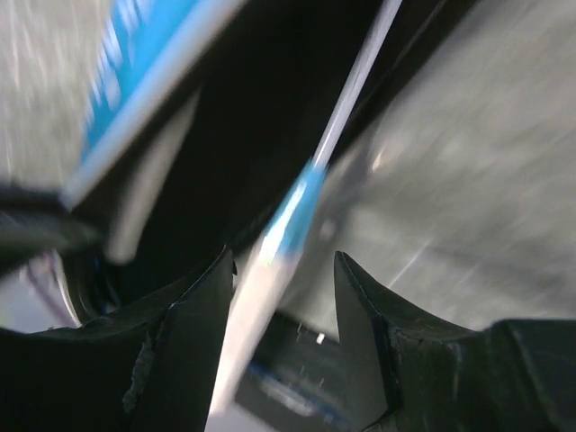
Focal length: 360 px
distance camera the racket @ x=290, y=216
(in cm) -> 16.7
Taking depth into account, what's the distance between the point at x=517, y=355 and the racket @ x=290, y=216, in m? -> 0.138
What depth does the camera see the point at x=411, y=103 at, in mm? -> 160
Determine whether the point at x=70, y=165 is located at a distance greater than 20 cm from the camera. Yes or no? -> yes
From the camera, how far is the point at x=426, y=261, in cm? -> 18.0
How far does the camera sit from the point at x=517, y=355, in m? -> 0.032
